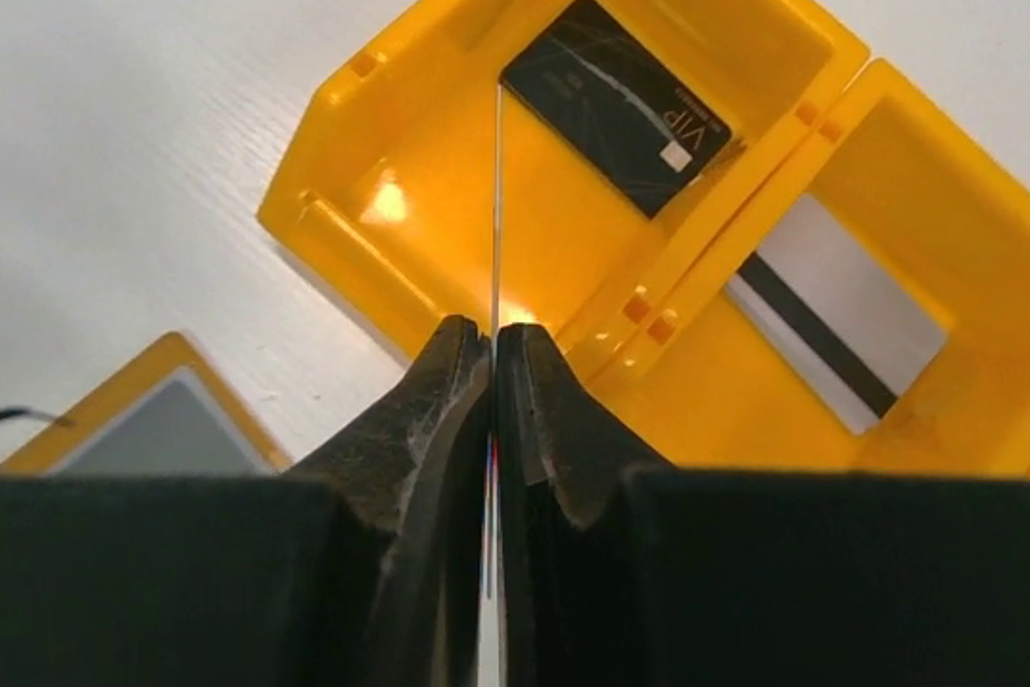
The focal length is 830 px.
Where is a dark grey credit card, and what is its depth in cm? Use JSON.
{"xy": [587, 77], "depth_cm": 34.0}
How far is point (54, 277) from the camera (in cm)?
30.7
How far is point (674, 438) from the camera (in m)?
0.322
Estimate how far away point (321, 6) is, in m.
0.341
